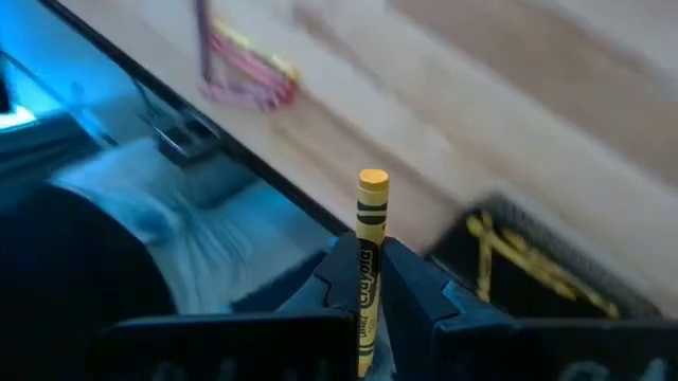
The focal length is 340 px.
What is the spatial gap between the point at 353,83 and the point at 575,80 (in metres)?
0.145

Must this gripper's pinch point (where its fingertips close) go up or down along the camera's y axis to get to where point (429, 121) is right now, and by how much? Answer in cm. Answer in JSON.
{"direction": "up", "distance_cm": 6.9}

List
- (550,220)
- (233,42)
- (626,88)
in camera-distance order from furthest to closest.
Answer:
(233,42)
(550,220)
(626,88)

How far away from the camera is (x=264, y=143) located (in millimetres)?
340

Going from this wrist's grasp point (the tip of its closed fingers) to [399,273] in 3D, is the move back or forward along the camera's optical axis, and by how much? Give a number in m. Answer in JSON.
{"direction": "back", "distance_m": 0.031}

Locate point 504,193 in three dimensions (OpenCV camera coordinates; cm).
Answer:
(11.5, 0.1, 24.7)

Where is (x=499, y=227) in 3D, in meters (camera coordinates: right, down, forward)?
(0.116, 0.027, 0.258)

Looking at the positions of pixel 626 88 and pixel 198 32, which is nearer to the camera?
pixel 626 88

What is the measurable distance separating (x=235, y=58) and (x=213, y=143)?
8.7 centimetres

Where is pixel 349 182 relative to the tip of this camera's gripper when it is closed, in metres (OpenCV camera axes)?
(-0.007, -0.026, 0.203)

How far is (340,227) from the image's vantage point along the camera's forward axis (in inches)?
13.52

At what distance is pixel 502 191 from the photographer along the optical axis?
0.808 ft

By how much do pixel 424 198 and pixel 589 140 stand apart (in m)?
0.118

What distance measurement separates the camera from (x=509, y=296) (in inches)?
11.02

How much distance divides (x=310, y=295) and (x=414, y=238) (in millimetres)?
250

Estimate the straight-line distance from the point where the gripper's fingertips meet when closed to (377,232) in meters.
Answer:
0.013

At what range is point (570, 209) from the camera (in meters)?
0.230

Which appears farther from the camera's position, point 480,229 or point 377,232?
point 480,229

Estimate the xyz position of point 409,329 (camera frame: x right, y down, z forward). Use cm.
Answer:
(1.4, 2.9, 7.3)

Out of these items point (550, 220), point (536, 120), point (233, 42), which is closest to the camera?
point (536, 120)

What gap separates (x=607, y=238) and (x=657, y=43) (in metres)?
0.121

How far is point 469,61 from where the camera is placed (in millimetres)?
217

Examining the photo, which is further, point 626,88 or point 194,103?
point 194,103

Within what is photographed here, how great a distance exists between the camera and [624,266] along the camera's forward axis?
230 mm

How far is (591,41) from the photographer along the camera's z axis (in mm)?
184

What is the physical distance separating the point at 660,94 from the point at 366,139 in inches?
7.13

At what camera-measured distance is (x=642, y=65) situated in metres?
0.178
